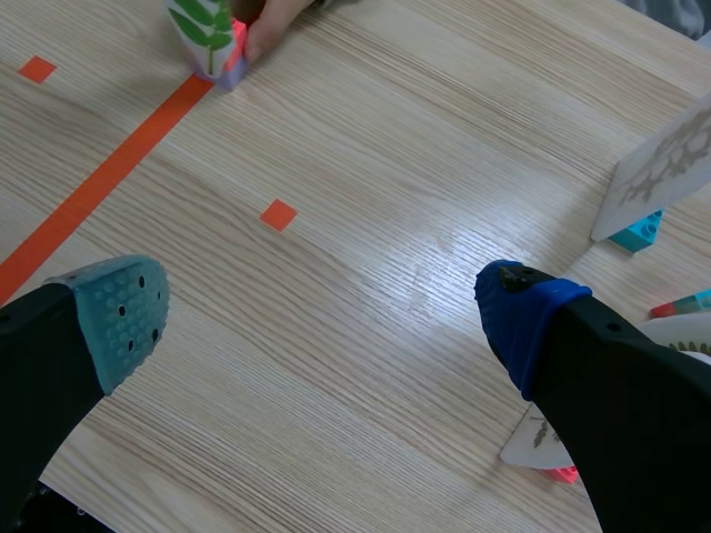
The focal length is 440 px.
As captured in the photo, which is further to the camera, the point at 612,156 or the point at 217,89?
the point at 612,156

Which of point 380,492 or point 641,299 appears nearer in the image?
point 380,492

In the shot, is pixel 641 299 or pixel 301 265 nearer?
pixel 301 265

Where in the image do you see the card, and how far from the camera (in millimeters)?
(203, 26), 288 millimeters

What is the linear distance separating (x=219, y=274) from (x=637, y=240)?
30.8 cm

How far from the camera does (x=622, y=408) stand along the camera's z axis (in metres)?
0.073

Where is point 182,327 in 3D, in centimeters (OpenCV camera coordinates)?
(-11.4, 4.0, 27.6)

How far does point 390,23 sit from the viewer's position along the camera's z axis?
15.37 inches

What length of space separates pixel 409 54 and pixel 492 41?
0.085m

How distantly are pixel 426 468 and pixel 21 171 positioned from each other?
336mm

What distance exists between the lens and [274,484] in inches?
9.95

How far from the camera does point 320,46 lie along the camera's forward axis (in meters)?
0.370

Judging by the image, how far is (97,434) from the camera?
249 millimetres

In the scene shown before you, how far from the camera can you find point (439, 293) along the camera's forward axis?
309 mm

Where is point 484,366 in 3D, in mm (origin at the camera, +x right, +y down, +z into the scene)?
(84, 70, 295)

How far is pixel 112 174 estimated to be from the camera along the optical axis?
0.304 meters

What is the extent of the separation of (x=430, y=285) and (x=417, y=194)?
0.073 metres

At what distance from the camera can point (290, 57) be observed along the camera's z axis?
36.2cm
